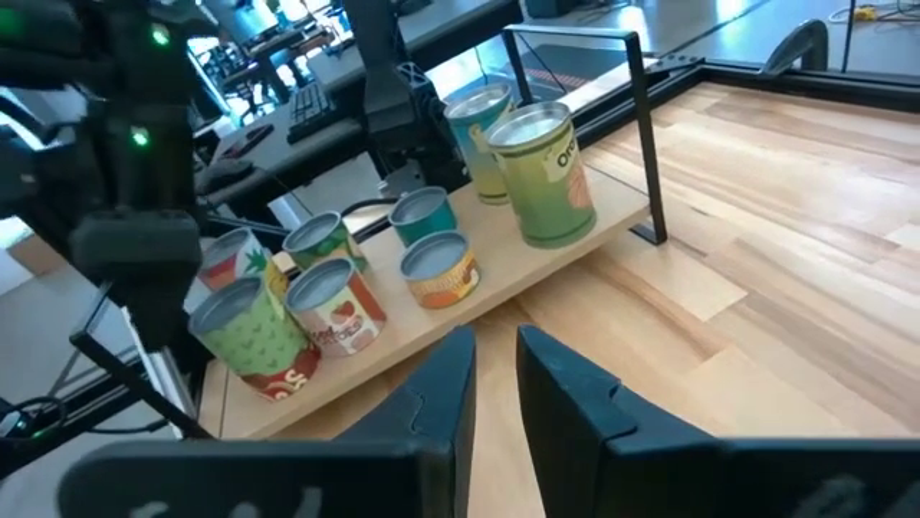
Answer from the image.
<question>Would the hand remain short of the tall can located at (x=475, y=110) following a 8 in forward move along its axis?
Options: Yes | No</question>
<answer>Yes</answer>
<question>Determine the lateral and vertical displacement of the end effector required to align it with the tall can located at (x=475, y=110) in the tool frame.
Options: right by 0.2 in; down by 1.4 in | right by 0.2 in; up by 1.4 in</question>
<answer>right by 0.2 in; up by 1.4 in</answer>
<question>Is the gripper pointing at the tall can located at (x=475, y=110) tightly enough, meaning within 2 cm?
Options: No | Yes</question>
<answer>No</answer>
